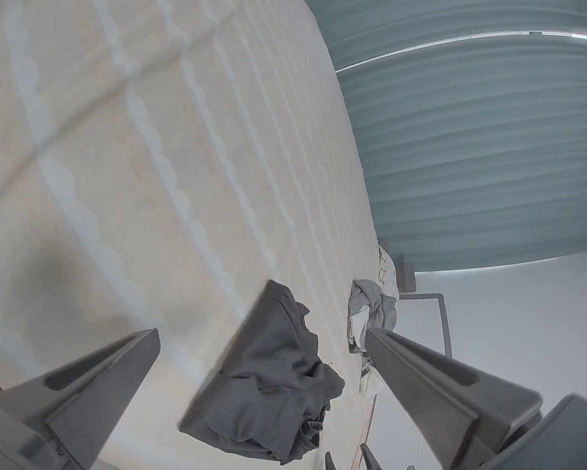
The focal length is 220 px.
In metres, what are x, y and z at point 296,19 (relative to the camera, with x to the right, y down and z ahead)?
(0.035, -0.710, 0.560)

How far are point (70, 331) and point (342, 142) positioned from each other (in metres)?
0.910

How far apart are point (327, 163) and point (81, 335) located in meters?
0.581

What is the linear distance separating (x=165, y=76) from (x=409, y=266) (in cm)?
204.3

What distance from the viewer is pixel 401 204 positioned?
1645 millimetres

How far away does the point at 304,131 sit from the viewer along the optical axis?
43.7 centimetres

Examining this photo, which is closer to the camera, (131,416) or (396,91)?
(131,416)

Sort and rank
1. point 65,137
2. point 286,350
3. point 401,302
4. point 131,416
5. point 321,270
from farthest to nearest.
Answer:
point 401,302, point 321,270, point 286,350, point 131,416, point 65,137

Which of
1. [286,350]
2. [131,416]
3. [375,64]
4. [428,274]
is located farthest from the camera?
[428,274]

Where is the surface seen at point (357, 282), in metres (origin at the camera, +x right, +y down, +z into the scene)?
(0.204, 0.151, 0.700)

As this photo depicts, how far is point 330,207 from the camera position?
544 millimetres

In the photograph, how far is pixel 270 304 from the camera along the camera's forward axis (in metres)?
0.246

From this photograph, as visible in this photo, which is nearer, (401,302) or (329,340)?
(329,340)

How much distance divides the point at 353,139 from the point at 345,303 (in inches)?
36.70

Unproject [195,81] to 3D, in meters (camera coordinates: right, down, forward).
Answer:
(-0.094, -0.153, 0.181)

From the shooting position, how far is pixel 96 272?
0.101 metres

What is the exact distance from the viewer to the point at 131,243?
125 mm

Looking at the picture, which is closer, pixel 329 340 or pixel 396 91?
pixel 329 340

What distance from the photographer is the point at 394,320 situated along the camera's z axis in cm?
68.5

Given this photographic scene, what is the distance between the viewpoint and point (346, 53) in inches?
47.77

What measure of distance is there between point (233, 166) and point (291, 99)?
261 mm

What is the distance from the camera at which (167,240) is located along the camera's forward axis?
15.2 cm

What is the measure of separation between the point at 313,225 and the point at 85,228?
14.32 inches
